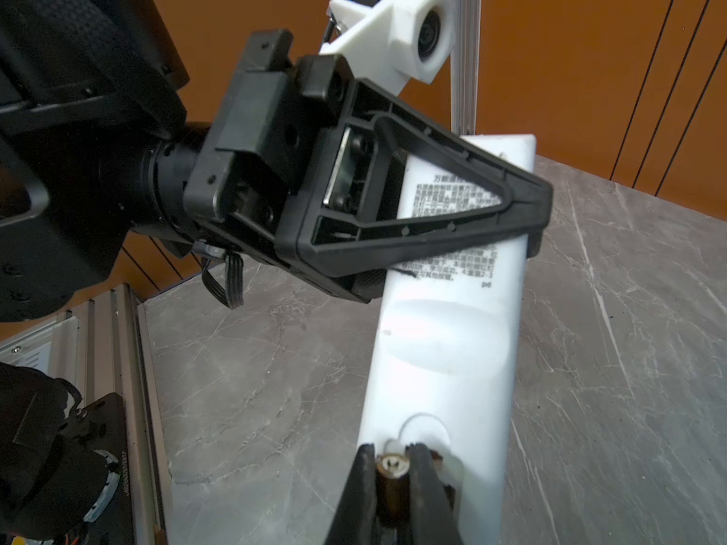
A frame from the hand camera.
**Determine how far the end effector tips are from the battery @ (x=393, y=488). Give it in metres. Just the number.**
0.014

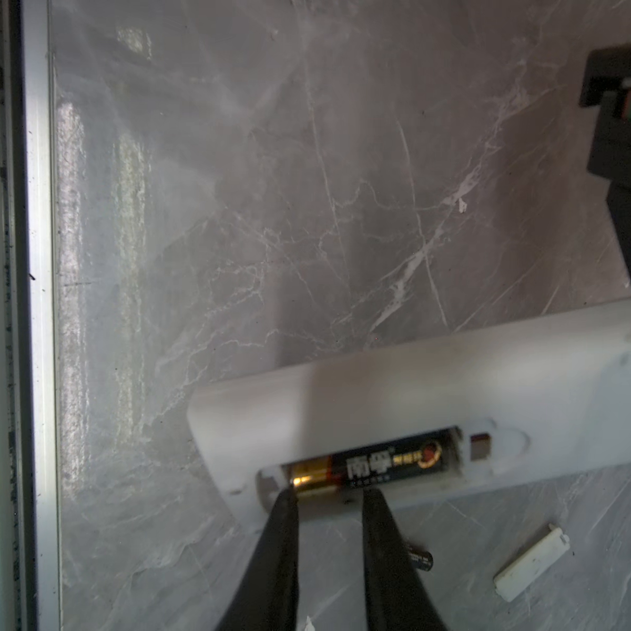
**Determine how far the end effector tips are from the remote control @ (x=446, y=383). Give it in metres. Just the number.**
0.045

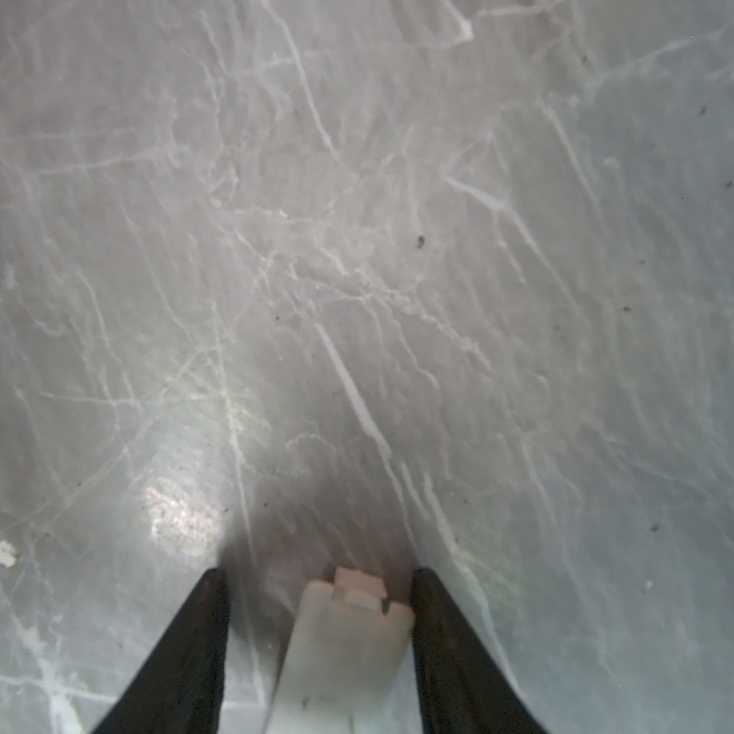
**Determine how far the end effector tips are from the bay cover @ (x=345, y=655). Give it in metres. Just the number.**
0.015

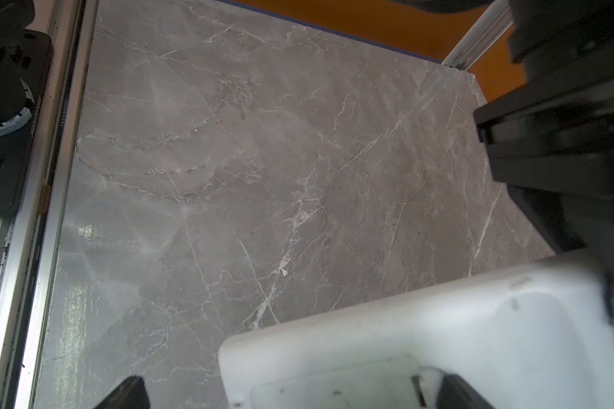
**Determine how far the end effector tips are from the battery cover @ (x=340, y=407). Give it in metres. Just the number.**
0.020

